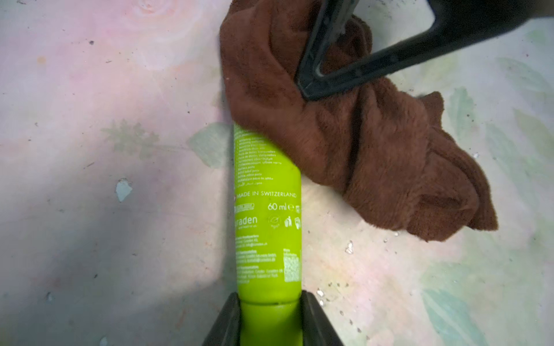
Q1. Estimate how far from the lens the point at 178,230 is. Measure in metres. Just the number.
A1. 0.11

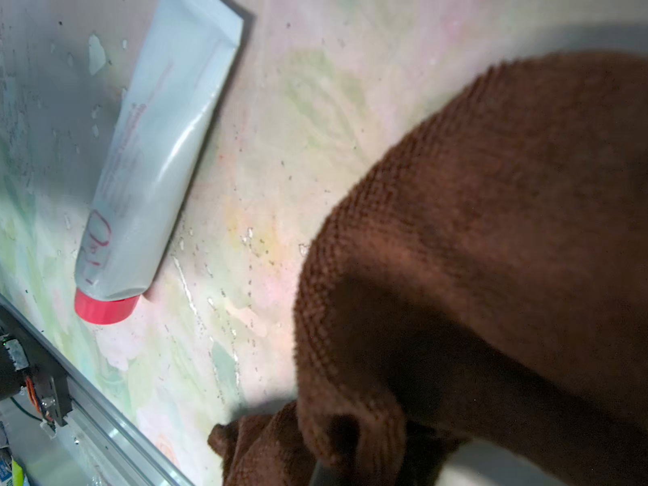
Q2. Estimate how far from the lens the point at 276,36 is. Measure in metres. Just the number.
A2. 0.10

